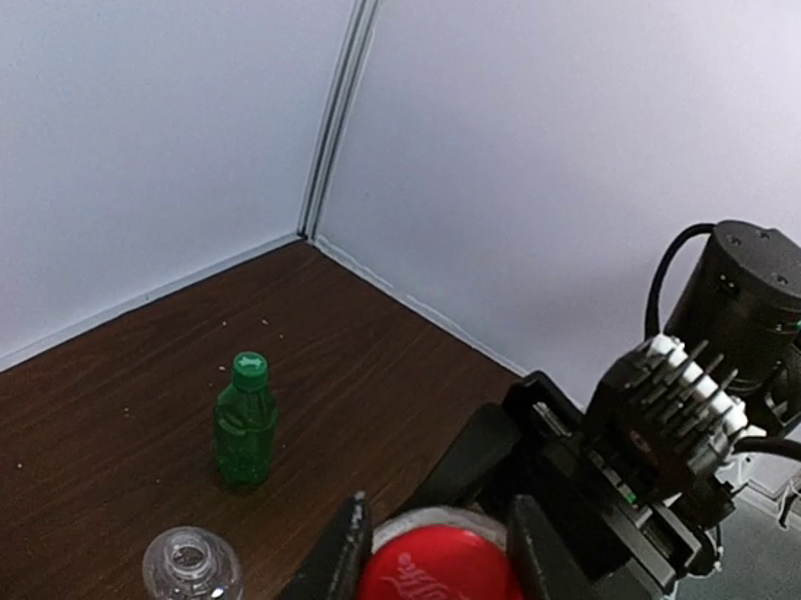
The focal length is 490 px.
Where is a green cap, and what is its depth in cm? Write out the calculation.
Position in the image: (251, 367)
Endpoints: (249, 351), (249, 391)
Size in pixels = 391 - 351 = 40 px
Real size ≈ 3.3 cm
Distance from the camera = focal length * real size / size in pixels = 490 * 3.3 / 40 = 40.4 cm
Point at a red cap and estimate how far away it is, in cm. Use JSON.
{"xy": [439, 562], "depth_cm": 7.7}
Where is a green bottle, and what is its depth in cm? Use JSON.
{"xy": [243, 411], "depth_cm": 39.2}
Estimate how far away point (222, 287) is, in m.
0.697
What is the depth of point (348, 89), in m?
0.813
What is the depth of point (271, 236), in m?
0.858
